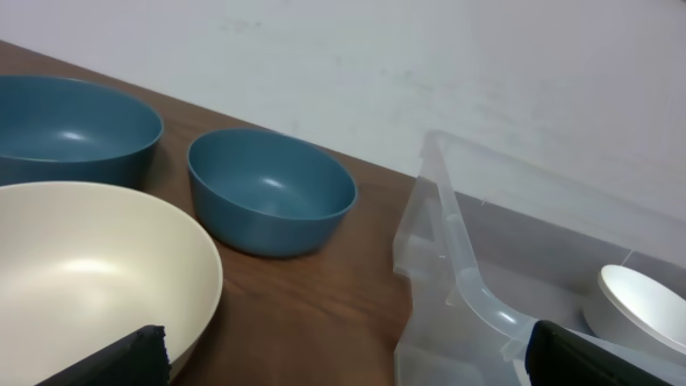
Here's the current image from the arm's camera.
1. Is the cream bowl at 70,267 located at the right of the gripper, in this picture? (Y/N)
N
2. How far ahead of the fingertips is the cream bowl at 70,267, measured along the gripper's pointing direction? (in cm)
15.2 centimeters
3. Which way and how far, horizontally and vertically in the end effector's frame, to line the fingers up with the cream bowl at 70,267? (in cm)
left: 19.4 centimeters / down: 8.4 centimeters
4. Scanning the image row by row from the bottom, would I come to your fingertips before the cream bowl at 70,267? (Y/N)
Y
